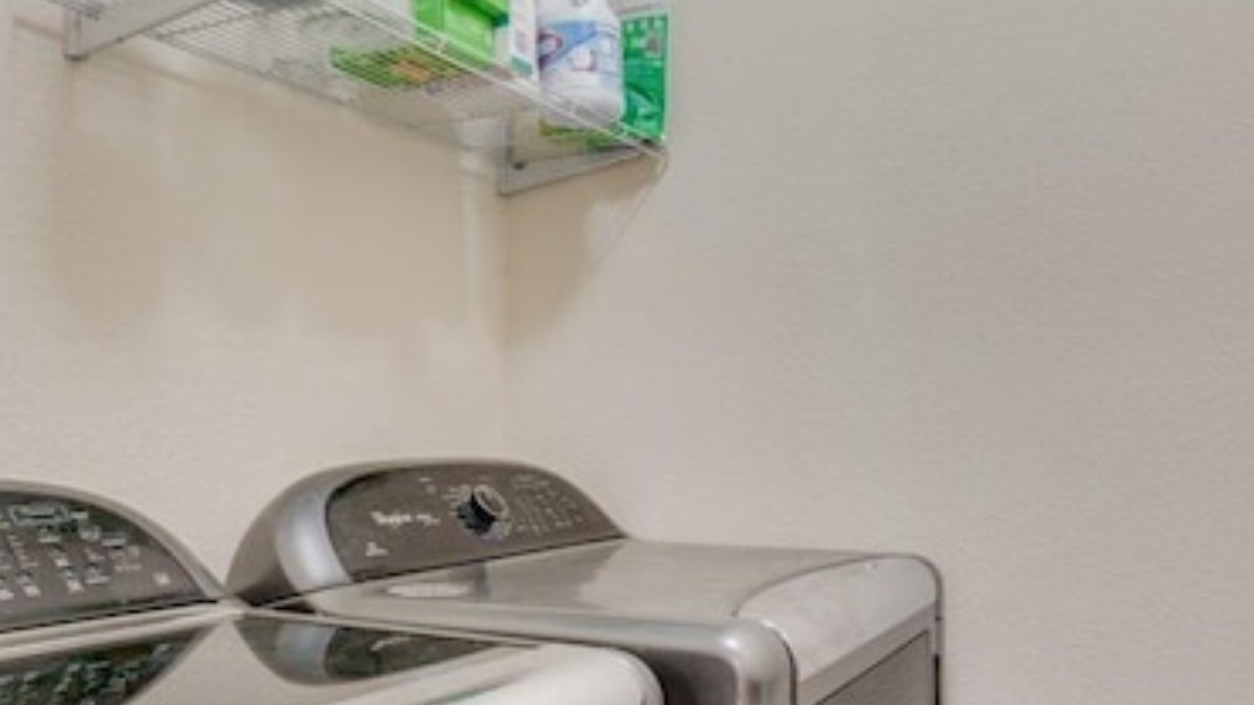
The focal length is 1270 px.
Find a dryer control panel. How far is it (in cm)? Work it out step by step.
Pixel: (452, 516)
Edge pixels: (323, 523), (604, 513)
Span in the image = √((604 - 323)² + (523 - 513)²) = 281 px
True span ≈ 38.3 cm
Distance = focal length × true span / span in the image = 1270 × 38.3 / 281 = 173.1 cm
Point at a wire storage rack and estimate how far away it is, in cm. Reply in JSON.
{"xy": [340, 55], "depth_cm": 170.3}
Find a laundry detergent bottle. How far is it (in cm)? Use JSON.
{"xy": [577, 49], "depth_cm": 190.5}
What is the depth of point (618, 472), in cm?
213.1
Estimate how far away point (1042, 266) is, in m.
1.837
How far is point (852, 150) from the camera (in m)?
1.964
